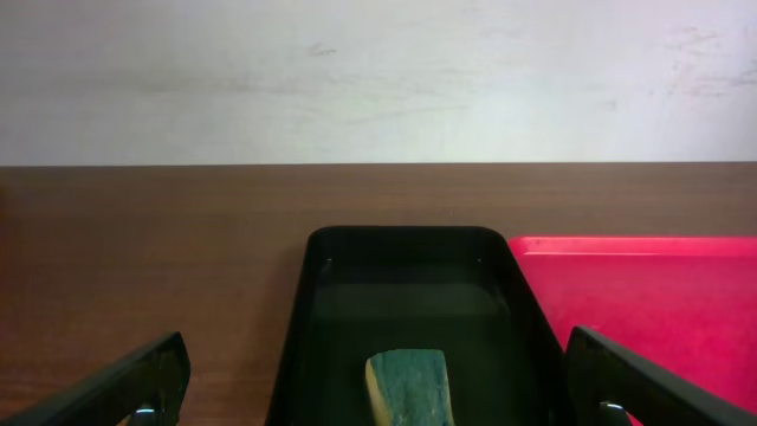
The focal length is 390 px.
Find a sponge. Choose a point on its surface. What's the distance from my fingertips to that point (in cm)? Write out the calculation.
Where the fingertips would meet: at (376, 349), depth: about 9.5 cm
Sponge: at (407, 385), depth: about 24.2 cm
Ahead = object depth - fingertip depth = 24.2 - 9.5 = 14.7 cm
Right of the fingertips: about 1.8 cm
Down from the fingertips: about 7.5 cm
Straight-line distance = sqrt(ahead^2 + right^2 + down^2) = sqrt(14.7^2 + 1.8^2 + 7.5^2) = 16.6 cm
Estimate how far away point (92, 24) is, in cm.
51.1
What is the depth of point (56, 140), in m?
0.58
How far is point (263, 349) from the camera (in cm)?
30.1
